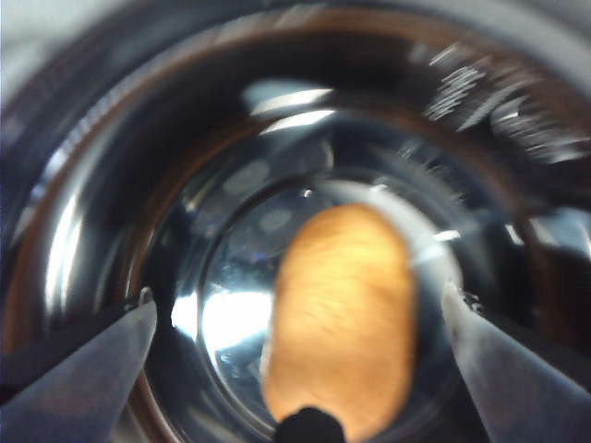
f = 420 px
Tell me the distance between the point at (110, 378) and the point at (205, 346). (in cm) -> 11.5 centimetres.
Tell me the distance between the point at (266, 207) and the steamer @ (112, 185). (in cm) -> 8.6 centimetres.
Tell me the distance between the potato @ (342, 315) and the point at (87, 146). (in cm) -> 10.6 centimetres.
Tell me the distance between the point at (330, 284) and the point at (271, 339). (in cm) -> 3.0 centimetres.
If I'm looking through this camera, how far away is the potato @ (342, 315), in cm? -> 14.3 centimetres.
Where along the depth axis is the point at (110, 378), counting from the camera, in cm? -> 10.3 centimetres.
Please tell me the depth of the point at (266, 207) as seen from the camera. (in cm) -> 22.7 centimetres.
